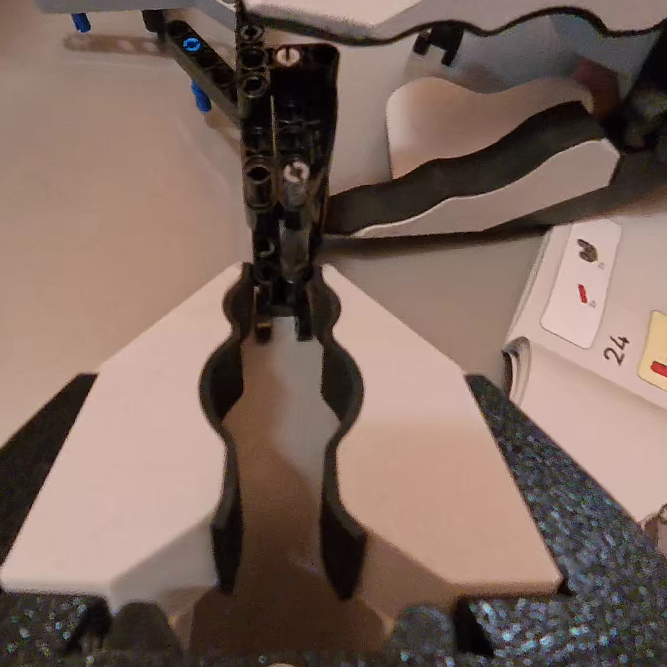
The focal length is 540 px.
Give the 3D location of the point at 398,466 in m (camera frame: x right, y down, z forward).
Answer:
(0.009, 0.019, 0.080)

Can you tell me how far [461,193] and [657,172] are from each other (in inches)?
2.59

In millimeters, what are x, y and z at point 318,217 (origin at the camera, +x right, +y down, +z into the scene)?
(-5, -32, 149)

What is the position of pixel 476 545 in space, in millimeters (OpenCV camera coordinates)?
(17, 27, 70)

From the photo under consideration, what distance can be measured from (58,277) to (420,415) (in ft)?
0.386

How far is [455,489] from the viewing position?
0.255 feet

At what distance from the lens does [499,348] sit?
7.01 inches

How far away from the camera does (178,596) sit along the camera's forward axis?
6.9 cm

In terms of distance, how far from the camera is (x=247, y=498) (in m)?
0.145

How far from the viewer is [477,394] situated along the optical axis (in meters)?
0.095

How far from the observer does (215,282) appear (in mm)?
123

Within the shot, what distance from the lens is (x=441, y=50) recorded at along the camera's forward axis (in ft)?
0.713

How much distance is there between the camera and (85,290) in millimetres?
153

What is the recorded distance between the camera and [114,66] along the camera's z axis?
18.1 cm
